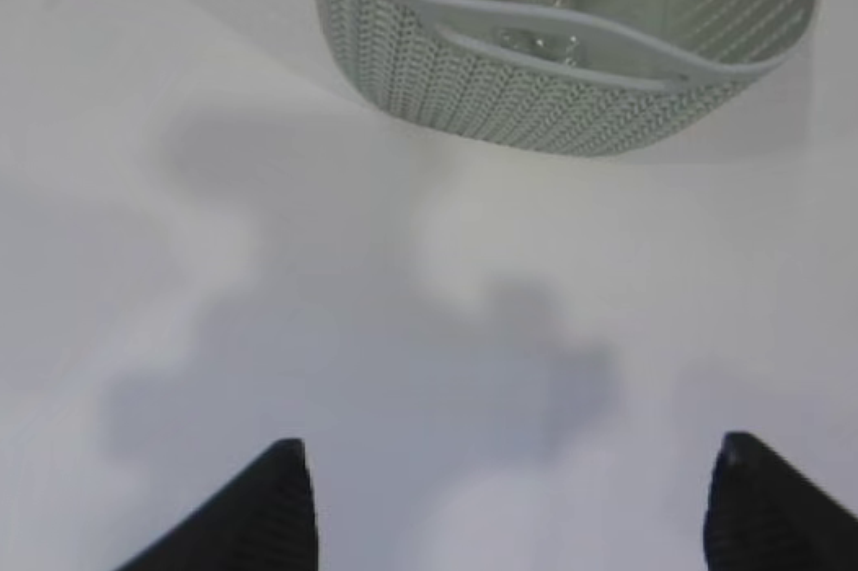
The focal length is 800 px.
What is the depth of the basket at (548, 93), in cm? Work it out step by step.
True size ≈ 14.0 cm
Edges: (328, 43), (795, 43)
Size in the image = 795 - 328 = 467 px
Distance from the camera = focal length × true size / size in the image = 800 × 14.0 / 467 = 24.0 cm
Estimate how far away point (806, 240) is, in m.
0.319
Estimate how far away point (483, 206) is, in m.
0.287
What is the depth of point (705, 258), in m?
0.304
